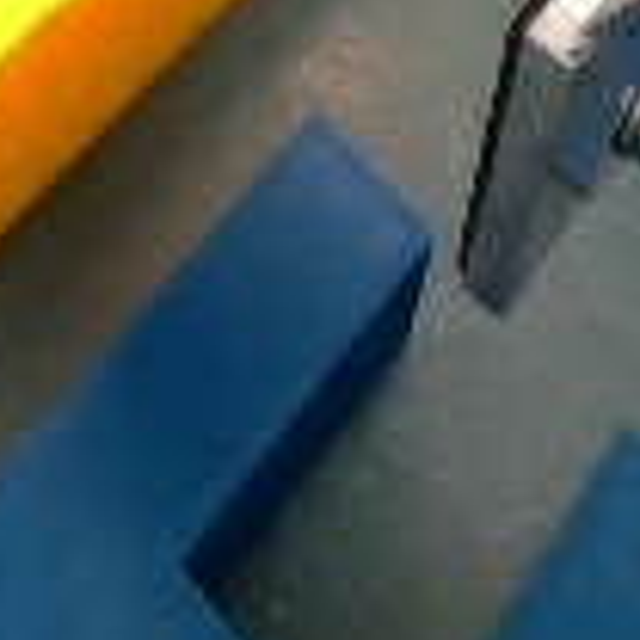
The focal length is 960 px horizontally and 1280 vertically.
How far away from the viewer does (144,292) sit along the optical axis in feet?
0.662

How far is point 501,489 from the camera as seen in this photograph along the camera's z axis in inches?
7.58

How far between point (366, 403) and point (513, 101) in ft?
0.279

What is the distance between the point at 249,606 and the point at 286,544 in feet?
0.037

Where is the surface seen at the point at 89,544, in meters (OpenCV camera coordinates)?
(-0.036, 0.026, 0.150)

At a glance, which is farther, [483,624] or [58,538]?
[483,624]

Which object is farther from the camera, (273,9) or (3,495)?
(273,9)

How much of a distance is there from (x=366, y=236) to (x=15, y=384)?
2.95 inches

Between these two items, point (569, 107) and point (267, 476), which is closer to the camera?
point (569, 107)

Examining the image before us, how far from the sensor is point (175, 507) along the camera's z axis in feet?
0.504

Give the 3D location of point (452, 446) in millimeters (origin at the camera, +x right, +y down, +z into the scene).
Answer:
(26, 18, 195)

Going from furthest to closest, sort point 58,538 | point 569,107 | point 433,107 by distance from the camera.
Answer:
point 433,107, point 58,538, point 569,107

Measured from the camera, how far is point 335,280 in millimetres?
172

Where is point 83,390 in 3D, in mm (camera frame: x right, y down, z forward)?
(-40, 9, 160)

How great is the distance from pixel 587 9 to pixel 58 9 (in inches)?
4.31

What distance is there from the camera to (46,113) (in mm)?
195

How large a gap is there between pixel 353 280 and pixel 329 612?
4.7 cm

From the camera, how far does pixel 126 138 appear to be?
0.708 feet

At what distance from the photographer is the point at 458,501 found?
191 millimetres

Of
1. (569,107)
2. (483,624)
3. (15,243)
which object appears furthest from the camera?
(15,243)

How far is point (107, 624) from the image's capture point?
146 millimetres

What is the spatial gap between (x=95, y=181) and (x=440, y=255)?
0.077 meters

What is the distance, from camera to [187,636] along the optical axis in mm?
146
